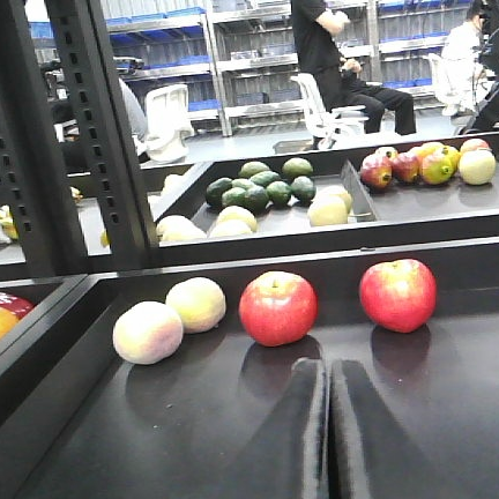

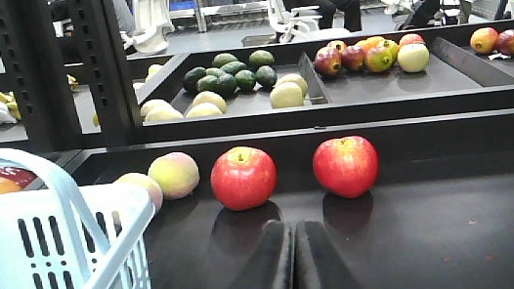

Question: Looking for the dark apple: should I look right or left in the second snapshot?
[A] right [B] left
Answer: A

